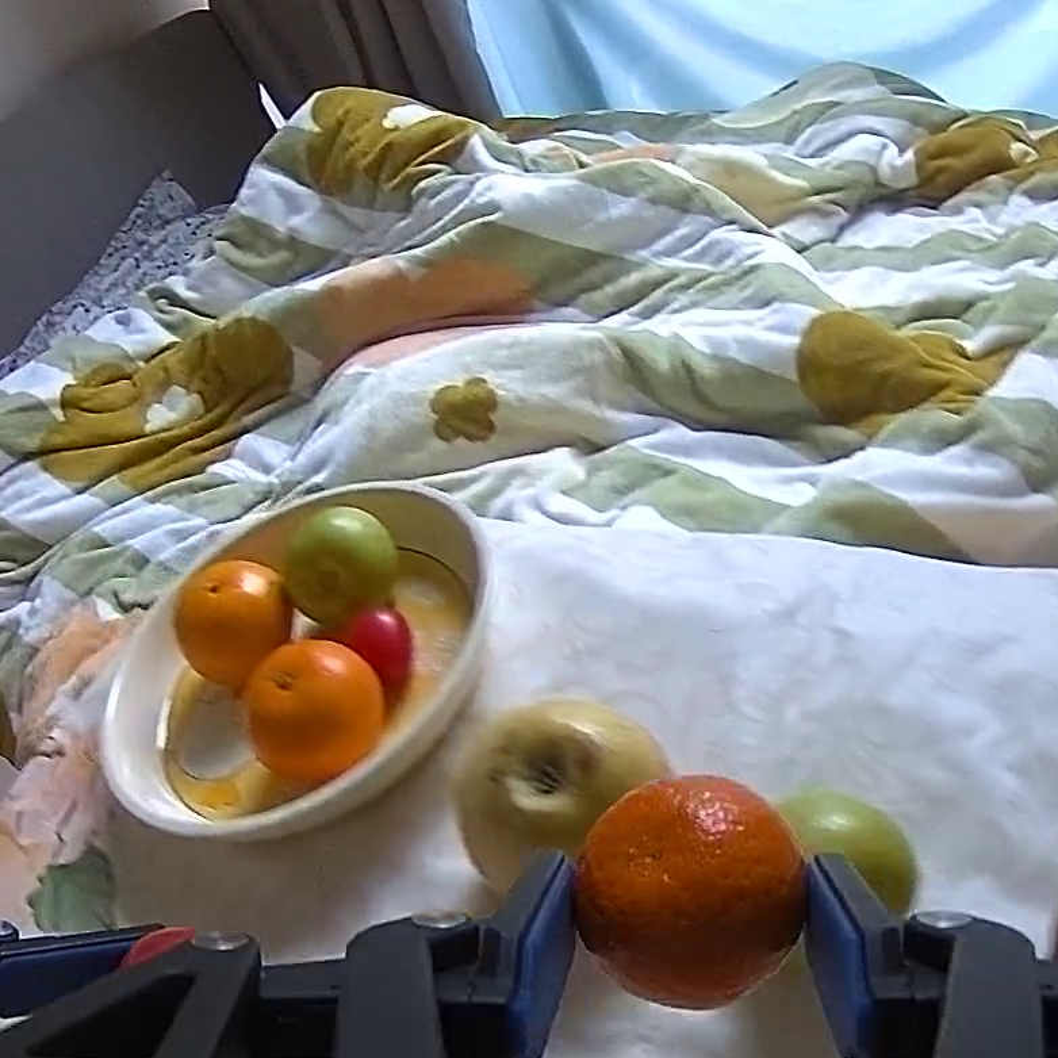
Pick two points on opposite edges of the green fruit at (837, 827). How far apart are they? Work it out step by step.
True size: about 4.3 cm
Edge pixels: (791, 797), (917, 881)
Size in the image = sqrt((917 - 791)^2 + (881 - 797)^2) = 151 px
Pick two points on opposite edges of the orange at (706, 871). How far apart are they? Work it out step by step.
True size: about 3.1 cm
Edge pixels: (610, 969), (771, 807)
Size in the image = sqrt((771 - 610)^2 + (969 - 807)^2) = 228 px
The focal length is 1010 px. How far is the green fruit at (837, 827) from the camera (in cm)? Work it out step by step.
Depth = focal length * true size / size in the image = 1010 * 4.3 / 151 = 28.8 cm
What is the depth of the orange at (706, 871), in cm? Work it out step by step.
Depth = focal length * true size / size in the image = 1010 * 3.1 / 228 = 13.7 cm
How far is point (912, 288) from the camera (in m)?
0.866
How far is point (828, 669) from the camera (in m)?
0.366
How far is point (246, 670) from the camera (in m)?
0.408
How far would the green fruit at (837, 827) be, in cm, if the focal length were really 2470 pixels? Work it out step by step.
Depth = focal length * true size / size in the image = 2470 * 4.3 / 151 = 70.3 cm
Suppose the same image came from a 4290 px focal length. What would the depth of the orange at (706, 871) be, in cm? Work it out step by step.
Depth = focal length * true size / size in the image = 4290 * 3.1 / 228 = 58.3 cm
